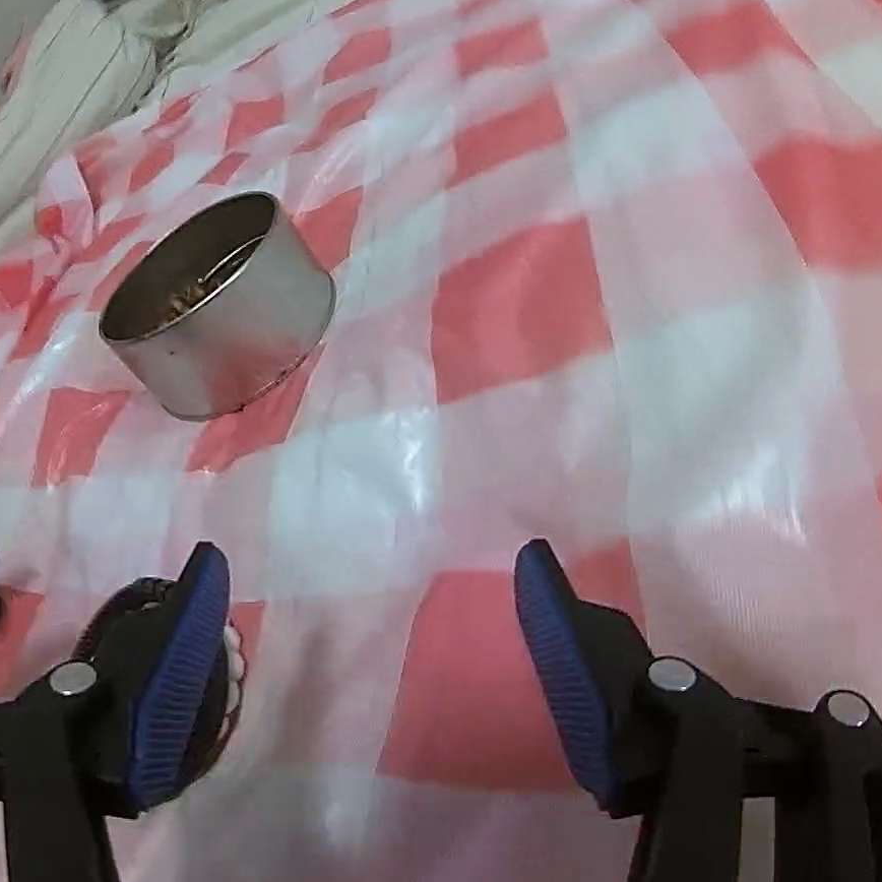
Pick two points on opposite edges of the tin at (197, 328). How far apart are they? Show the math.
True span ≈ 9.1 cm
Endpoints: (136, 377), (306, 243)
Span in the image = √((306 - 136)² + (377 - 243)²) = 216 px
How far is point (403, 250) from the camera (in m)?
0.244
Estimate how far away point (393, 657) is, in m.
0.143
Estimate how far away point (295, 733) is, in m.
0.142
